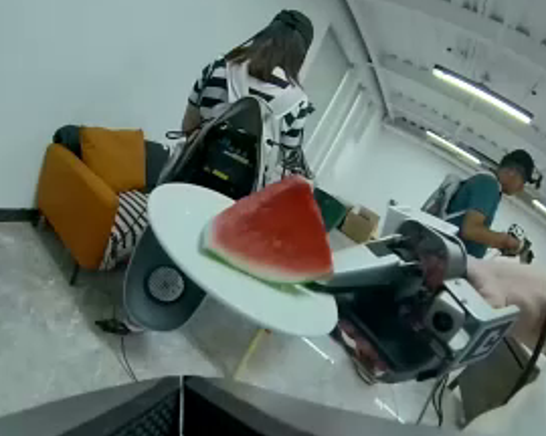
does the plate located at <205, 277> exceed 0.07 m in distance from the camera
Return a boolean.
True
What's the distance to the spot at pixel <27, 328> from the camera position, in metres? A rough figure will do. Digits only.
0.91
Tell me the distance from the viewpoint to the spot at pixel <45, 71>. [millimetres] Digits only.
1136
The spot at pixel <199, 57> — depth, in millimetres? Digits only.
1868
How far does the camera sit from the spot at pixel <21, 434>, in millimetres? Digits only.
46
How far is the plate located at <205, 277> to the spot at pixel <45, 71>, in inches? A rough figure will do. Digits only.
64
